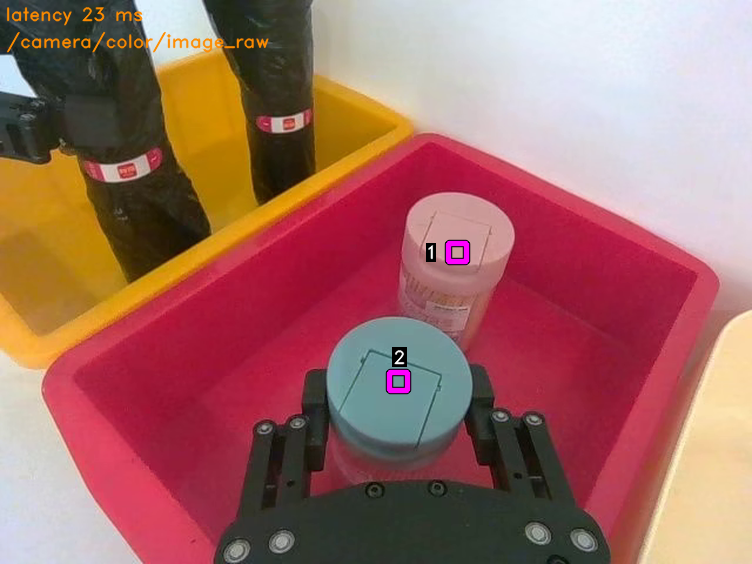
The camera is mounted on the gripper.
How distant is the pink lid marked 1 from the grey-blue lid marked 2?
7.2 cm
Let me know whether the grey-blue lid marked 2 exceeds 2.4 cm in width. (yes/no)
Yes
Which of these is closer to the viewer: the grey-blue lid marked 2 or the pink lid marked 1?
The grey-blue lid
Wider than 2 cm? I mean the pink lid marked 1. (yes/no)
Yes
